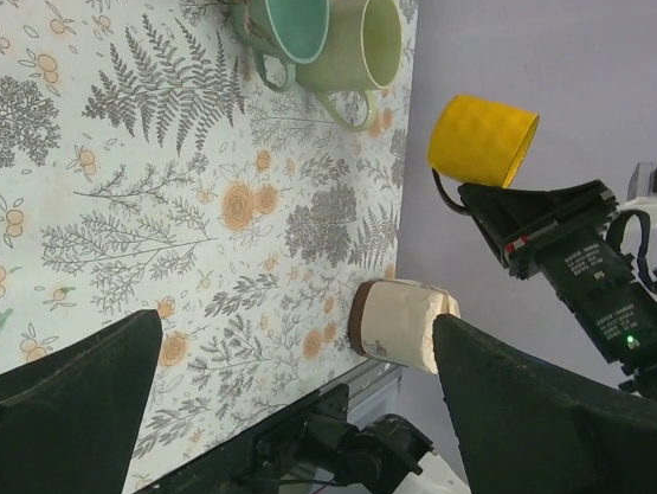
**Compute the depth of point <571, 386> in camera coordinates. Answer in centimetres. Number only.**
8.9

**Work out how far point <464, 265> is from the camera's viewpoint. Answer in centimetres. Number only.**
74.2

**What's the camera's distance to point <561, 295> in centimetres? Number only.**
41.0

